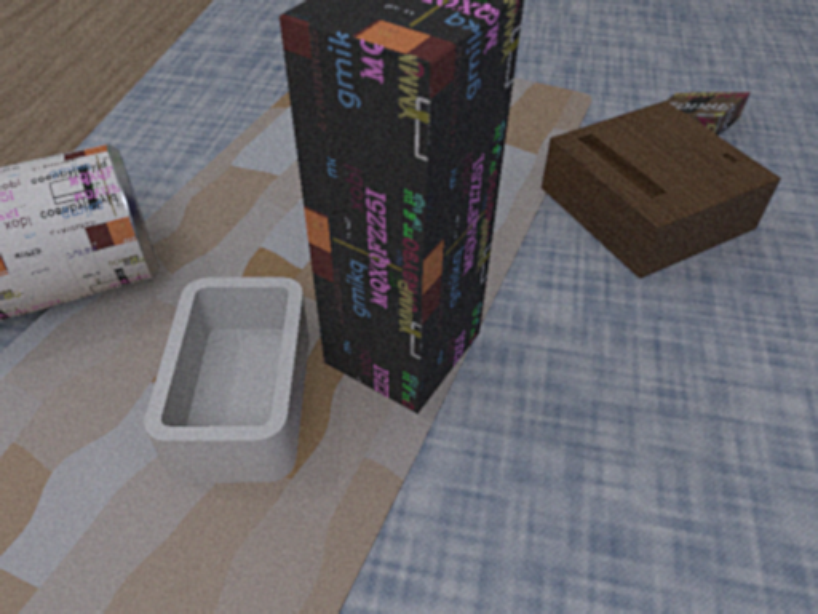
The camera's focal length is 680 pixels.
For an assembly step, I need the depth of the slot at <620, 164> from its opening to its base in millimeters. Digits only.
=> 8
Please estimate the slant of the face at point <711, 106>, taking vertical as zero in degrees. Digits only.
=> 67
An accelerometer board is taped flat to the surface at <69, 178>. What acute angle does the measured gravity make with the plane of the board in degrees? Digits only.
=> 75
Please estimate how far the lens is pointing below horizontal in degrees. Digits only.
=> 47
